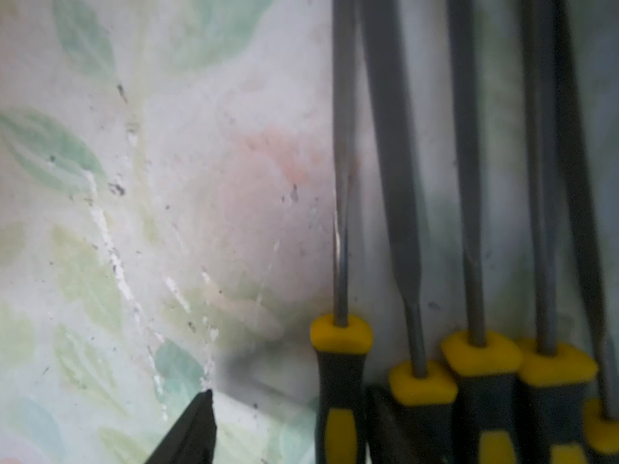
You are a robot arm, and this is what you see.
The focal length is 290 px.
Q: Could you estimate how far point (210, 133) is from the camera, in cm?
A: 7.5 centimetres
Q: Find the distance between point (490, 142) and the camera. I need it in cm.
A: 7.3 centimetres
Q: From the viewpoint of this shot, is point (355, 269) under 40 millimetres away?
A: No
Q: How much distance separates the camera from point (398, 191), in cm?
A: 7.6 centimetres
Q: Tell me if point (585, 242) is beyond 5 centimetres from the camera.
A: Yes
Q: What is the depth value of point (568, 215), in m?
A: 0.076 metres
